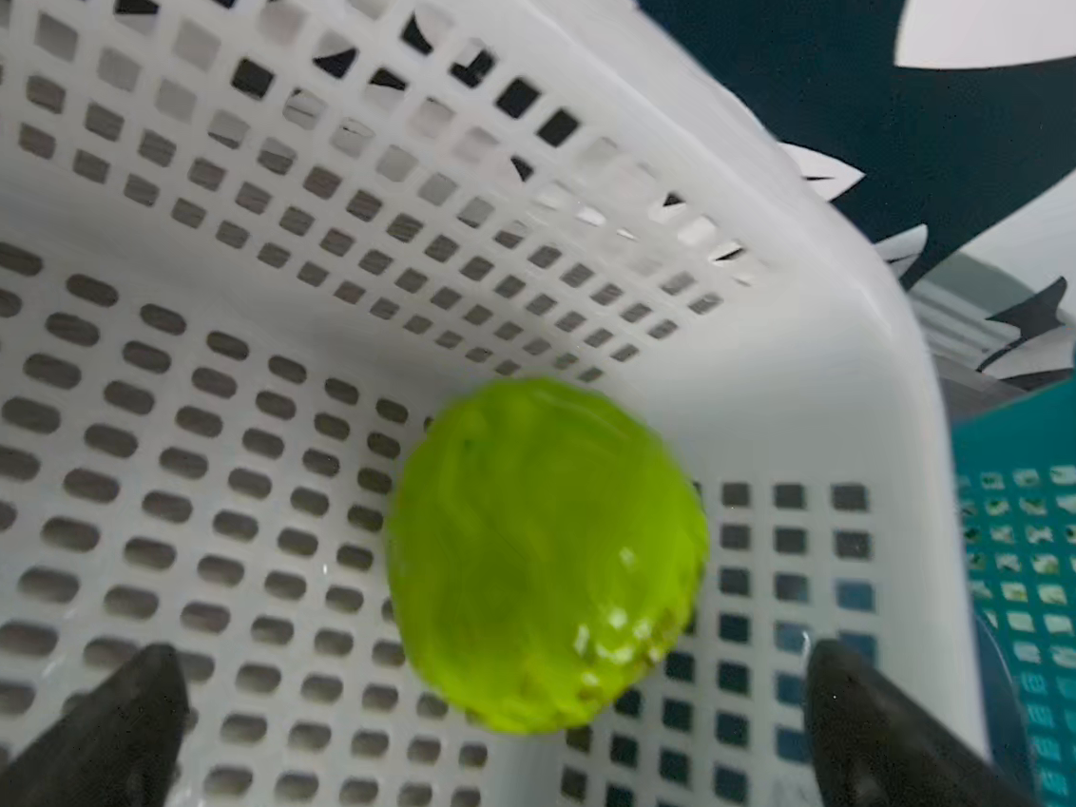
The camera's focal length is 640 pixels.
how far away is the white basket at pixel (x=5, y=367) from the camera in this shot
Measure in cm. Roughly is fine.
13 cm.
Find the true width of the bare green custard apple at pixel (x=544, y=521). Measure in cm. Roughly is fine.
7 cm.
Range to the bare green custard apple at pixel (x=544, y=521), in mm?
128 mm.
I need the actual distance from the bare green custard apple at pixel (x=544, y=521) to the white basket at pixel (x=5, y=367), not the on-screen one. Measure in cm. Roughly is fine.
12 cm.
